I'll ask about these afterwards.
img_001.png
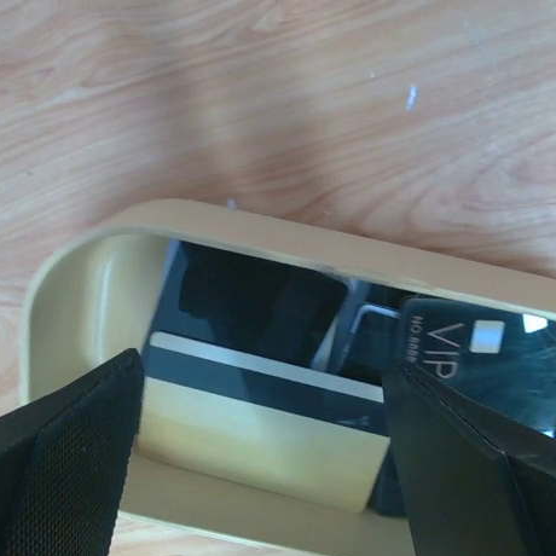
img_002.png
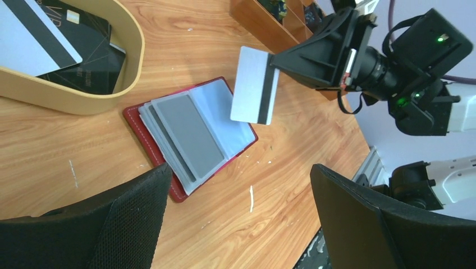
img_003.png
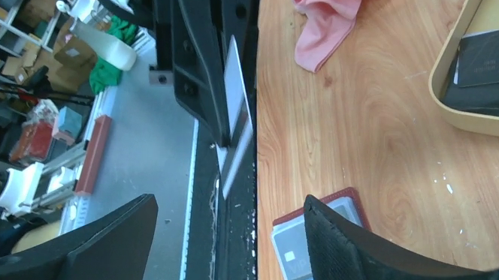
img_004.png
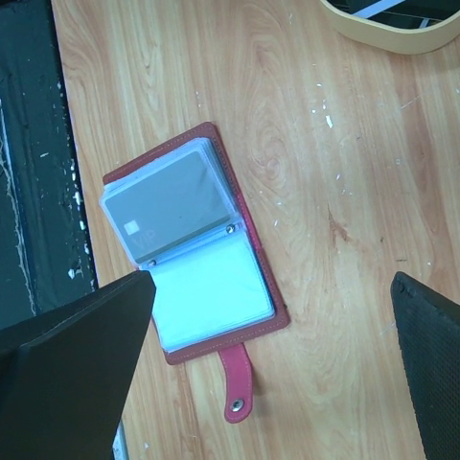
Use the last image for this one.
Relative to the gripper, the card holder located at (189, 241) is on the left.
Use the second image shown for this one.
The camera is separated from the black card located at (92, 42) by 20.5 centimeters.
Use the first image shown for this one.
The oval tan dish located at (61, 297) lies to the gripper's left.
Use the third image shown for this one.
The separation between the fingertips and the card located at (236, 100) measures 5.7 centimeters.
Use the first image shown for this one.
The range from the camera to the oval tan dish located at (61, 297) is 16.2 centimeters.
